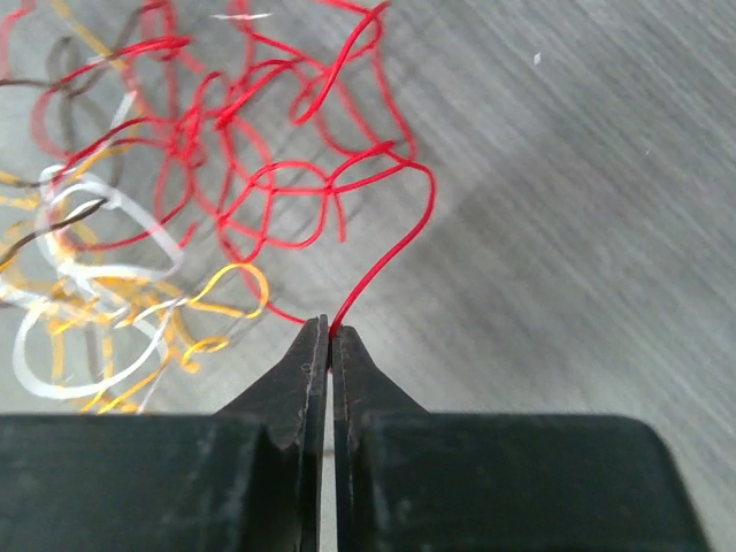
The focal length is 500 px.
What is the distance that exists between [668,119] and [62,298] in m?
0.273

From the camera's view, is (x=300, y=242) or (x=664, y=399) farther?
(x=300, y=242)

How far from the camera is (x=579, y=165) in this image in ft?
0.549

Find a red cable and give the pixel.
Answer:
(395,253)

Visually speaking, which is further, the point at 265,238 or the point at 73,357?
the point at 73,357

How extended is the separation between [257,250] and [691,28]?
166 millimetres

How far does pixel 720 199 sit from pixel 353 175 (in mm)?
119

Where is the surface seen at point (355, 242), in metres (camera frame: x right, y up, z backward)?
(-0.005, 0.013, -0.195)

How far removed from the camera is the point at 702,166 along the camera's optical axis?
0.517ft

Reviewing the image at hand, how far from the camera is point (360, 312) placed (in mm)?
200

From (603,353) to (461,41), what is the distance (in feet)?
0.385

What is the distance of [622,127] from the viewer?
0.530ft

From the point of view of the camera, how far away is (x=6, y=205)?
0.249 m

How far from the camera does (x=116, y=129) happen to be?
0.220 meters

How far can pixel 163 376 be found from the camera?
0.237m

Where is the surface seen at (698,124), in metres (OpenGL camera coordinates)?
(0.100, 0.046, -0.156)

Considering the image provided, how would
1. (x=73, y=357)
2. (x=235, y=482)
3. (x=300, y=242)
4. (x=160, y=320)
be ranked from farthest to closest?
(x=73, y=357) → (x=160, y=320) → (x=300, y=242) → (x=235, y=482)

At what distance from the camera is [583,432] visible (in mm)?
35
